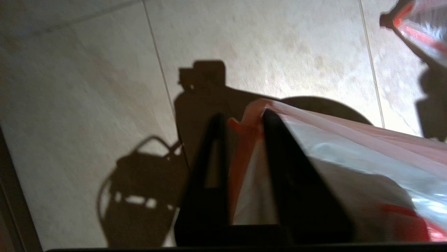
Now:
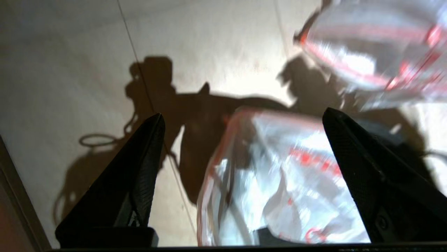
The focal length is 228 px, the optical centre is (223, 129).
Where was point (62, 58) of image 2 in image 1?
[70, 51]
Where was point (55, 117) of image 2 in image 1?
[60, 122]
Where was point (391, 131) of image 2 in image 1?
out of view
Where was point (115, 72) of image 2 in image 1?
[130, 68]
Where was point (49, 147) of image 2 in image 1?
[53, 158]
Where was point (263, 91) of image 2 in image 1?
[329, 97]
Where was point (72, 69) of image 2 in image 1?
[81, 63]
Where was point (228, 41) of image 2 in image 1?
[280, 25]
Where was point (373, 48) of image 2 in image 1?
out of view
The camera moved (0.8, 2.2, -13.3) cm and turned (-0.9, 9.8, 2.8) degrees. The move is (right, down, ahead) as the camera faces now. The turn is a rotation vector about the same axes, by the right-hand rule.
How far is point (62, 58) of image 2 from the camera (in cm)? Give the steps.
In image 1: (70, 51)
Lens distortion: small
Without the rotation = (70, 51) rotated by (0.9, -9.8, -2.8) degrees = (0, 45)
Disparity in x = 0 - 62 = -62 px
Pixels from centre = 0 - 223 = -223 px
Depth = (focal length × move right - pixels from centre × move ahead) / disparity = (228 × 0.8 - (-223) × (-13.3)) / (-62) = (182.4 - 2965.9) / (-62) = -2783.5 / (-62) = 44.9 cm
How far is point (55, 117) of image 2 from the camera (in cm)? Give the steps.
In image 1: (60, 122)
Lens distortion: small
Without the rotation = (60, 122) rotated by (0.9, -9.8, -2.8) degrees = (-8, 127)
Disparity in x = -8 - 55 = -63 px
Pixels from centre = -8 - 223 = -231 px
Depth = (focal length × move right - pixels from centre × move ahead) / disparity = (228 × 0.8 - (-231) × (-13.3)) / (-63) = (182.4 - 3072.3) / (-63) = -2889.9 / (-63) = 45.9 cm
